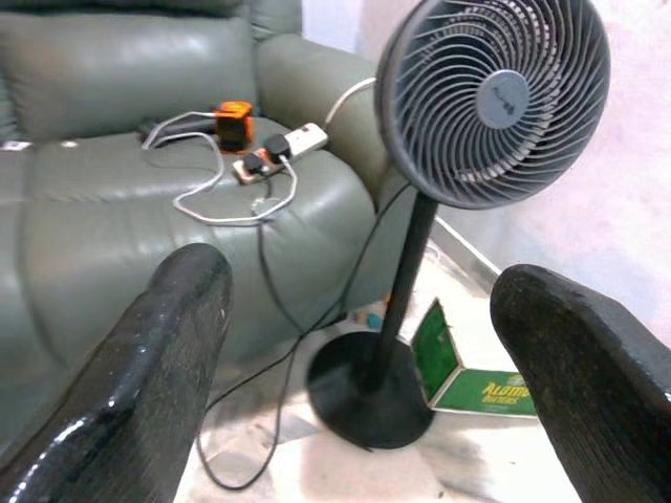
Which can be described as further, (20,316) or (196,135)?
(196,135)

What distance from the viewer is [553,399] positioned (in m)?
0.079

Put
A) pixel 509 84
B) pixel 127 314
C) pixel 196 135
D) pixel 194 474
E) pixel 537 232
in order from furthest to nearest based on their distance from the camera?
pixel 537 232, pixel 196 135, pixel 194 474, pixel 509 84, pixel 127 314

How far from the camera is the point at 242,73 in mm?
1026

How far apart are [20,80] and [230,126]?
17.55 inches

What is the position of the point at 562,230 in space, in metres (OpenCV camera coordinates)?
(0.532, -0.055, 1.012)

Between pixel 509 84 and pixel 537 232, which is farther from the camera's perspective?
pixel 537 232

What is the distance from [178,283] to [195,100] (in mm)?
1010

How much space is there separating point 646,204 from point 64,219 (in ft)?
3.441

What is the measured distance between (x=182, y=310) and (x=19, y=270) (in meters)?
0.627

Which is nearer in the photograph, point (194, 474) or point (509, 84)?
point (509, 84)

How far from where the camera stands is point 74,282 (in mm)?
569

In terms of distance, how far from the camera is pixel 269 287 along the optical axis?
70.3cm

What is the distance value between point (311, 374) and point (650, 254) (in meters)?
0.745

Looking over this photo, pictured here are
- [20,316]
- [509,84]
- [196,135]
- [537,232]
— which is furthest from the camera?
[537,232]

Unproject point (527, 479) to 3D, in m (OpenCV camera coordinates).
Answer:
(0.375, 0.451, 0.844)

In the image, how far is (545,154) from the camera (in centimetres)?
48.3

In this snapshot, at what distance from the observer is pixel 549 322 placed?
0.259 feet

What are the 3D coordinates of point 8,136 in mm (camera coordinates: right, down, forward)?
(-684, -241, 872)

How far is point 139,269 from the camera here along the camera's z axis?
0.605 meters

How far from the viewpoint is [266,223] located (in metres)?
0.688

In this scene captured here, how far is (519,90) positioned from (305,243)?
39.5 centimetres

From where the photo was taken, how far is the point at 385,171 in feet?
2.513
